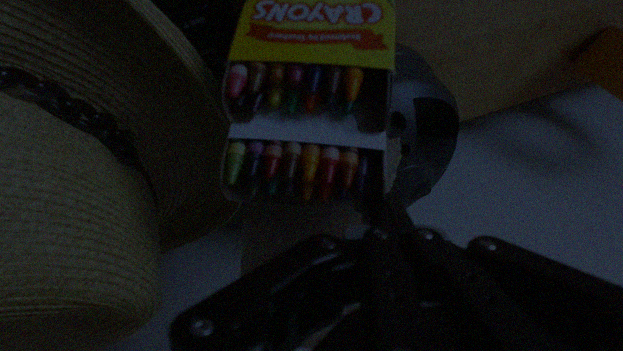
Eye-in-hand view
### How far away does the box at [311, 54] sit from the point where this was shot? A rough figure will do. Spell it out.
One hundred forty-nine millimetres

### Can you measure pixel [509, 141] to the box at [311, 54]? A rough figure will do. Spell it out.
Four hundred six millimetres

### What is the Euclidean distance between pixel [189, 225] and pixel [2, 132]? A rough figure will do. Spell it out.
One hundred ninety-six millimetres

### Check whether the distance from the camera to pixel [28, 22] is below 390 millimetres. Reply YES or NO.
YES

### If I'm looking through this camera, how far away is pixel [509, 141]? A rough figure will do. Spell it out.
Four hundred seventy-one millimetres

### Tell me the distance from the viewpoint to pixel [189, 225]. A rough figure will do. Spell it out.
Three hundred thirty-four millimetres

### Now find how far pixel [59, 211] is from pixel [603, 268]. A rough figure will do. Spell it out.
Four hundred fifty-four millimetres

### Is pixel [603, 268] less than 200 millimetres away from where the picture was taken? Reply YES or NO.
NO

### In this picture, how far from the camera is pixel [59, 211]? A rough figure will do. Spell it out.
One hundred forty-eight millimetres

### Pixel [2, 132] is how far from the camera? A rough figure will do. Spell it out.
One hundred forty-eight millimetres

